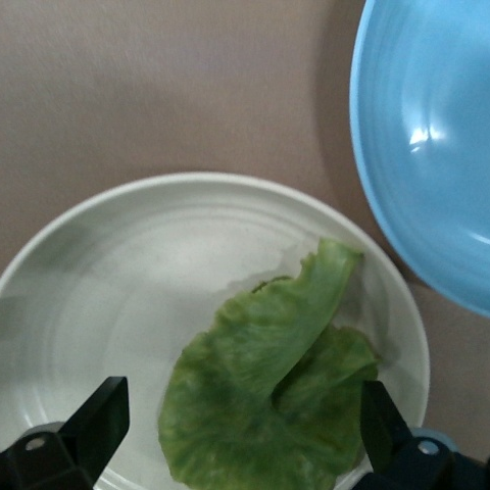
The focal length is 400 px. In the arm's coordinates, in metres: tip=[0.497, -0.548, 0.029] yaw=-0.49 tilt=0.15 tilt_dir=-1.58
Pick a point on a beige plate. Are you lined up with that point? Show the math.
Beige plate: at (93, 276)
Spot straight below the gripper: (245, 387)
Gap right in the picture ≈ -0.065 m
Gap up in the picture ≈ 0.048 m
Picture right, in the arm's axes = (cos(yaw), sin(yaw)) = (cos(-0.49), sin(-0.49)) = (0.882, -0.471)
Picture up, in the arm's axes = (-sin(yaw), cos(yaw)) = (0.471, 0.882)
Move = gap right * picture right + gap up * picture up = -0.065 * (0.882, -0.471) + 0.048 * (0.471, 0.882) = (-0.035, 0.073) m
Goal = tip + move = (0.497, -0.548) + (-0.035, 0.073) = (0.462, -0.475) m
Distance to move = sqrt((-0.035)^2 + 0.073^2) = 0.081 m
Lined up (within 0.02 m)? 0.081 >= 0.02, so no
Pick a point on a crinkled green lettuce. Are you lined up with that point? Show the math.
Crinkled green lettuce: at (267, 408)
Spot straight below the gripper: (245, 387)
Gap right in the picture ≈ 0.011 m
Gap up in the picture ≈ -0.016 m
Picture right, in the arm's axes = (cos(yaw), sin(yaw)) = (cos(-0.49), sin(-0.49)) = (0.882, -0.471)
Picture up, in the arm's axes = (-sin(yaw), cos(yaw)) = (0.471, 0.882)
Move = gap right * picture right + gap up * picture up = 0.011 * (0.882, -0.471) + (-0.016) * (0.471, 0.882) = (0.002, -0.019) m
Goal = tip + move = (0.497, -0.548) + (0.002, -0.019) = (0.499, -0.567) m
Distance to move = sqrt(0.002^2 + (-0.019)^2) = 0.019 m
Lined up (within 0.02 m)? 0.019 < 0.02, so yes
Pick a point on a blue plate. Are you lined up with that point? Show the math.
Blue plate: at (471, 152)
Spot straight below the gripper: (245, 387)
Gap right in the picture ≈ 0.102 m
Gap up in the picture ≈ 0.098 m
Picture right, in the arm's axes = (cos(yaw), sin(yaw)) = (cos(-0.49), sin(-0.49)) = (0.882, -0.471)
Picture up, in the arm's axes = (-sin(yaw), cos(yaw)) = (0.471, 0.882)
Move = gap right * picture right + gap up * picture up = 0.102 * (0.882, -0.471) + 0.098 * (0.471, 0.882) = (0.136, 0.038) m
Goal = tip + move = (0.497, -0.548) + (0.136, 0.038) = (0.633, -0.510) m
Distance to move = sqrt(0.136^2 + 0.038^2) = 0.141 m
Lined up (within 0.02 m)? 0.141 >= 0.02, so no
